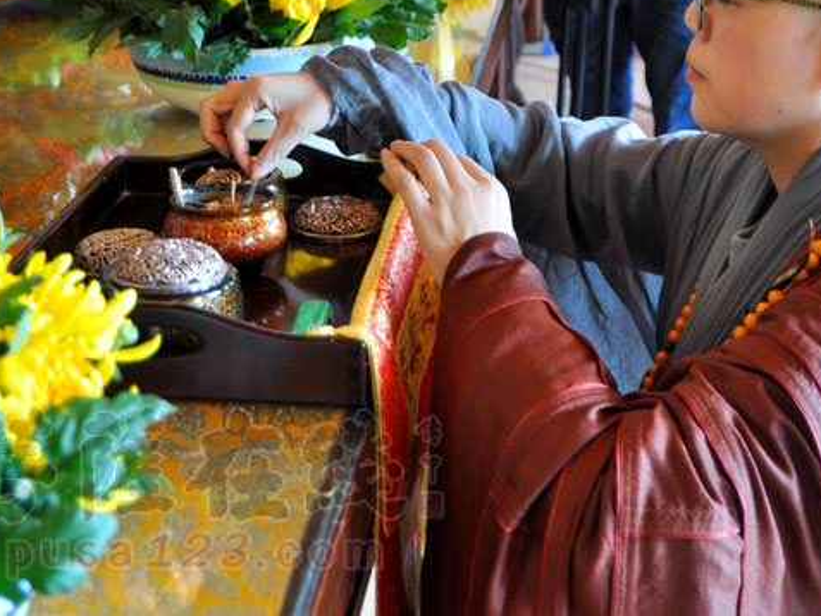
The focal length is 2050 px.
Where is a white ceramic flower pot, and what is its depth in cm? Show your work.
Position in the image: (207, 85)
Edge pixels: (143, 81), (372, 45)
Apparent span = √((372 − 143)² + (81 − 45)²) = 232 px
Actual span ≈ 24.1 cm
Depth = focal length × actual span / apparent span = 2050 × 24.1 / 232 = 213.0 cm
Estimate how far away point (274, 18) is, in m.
2.067
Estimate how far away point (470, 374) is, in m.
1.557
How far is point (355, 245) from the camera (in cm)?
177.3
